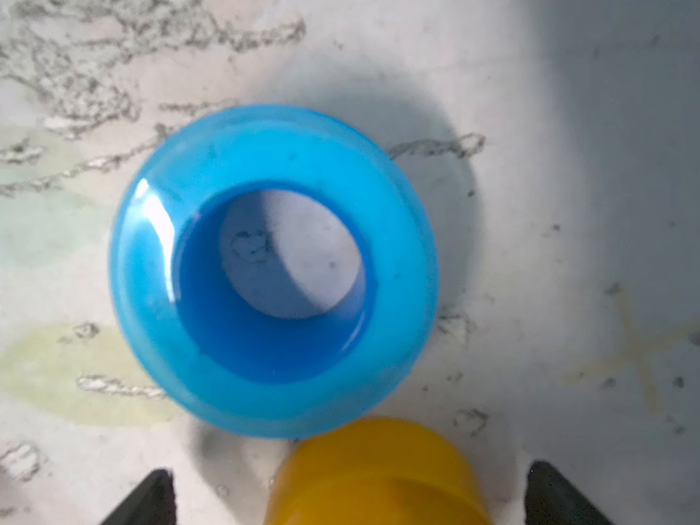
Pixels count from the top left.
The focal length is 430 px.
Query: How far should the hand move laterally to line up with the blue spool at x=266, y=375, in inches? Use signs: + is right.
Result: -0.5
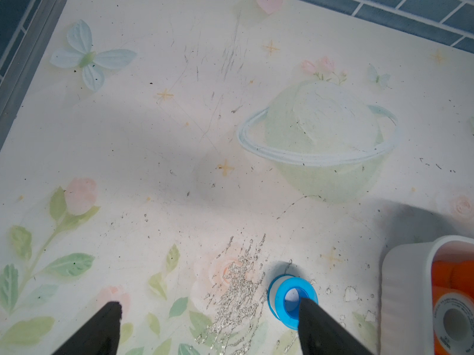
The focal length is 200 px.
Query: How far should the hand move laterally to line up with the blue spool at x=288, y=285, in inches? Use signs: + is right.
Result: 3.8
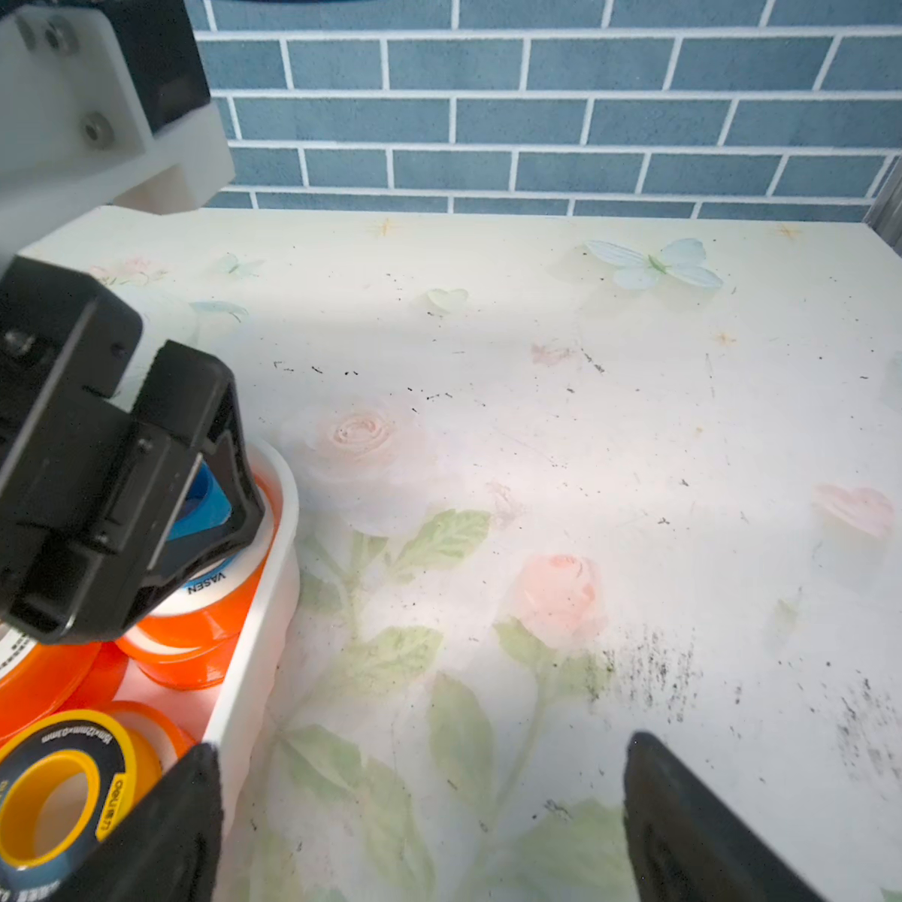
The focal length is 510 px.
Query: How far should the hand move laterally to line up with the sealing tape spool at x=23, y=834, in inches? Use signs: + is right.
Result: -4.9
